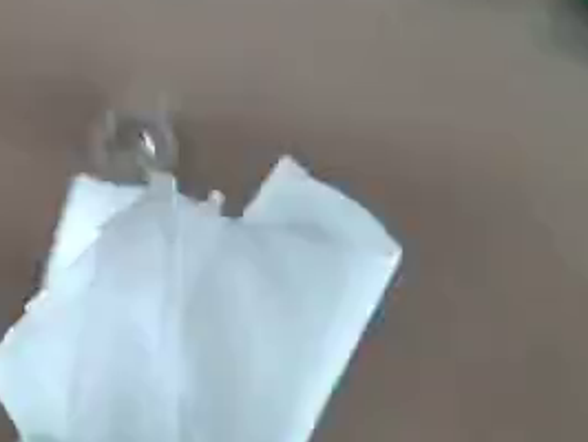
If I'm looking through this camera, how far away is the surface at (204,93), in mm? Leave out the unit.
453

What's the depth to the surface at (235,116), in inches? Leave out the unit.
18.0

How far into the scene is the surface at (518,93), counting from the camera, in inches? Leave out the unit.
18.3

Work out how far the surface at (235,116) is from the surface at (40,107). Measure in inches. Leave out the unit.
4.1

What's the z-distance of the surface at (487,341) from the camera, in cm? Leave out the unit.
50.3

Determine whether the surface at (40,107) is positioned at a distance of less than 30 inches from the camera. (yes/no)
Yes

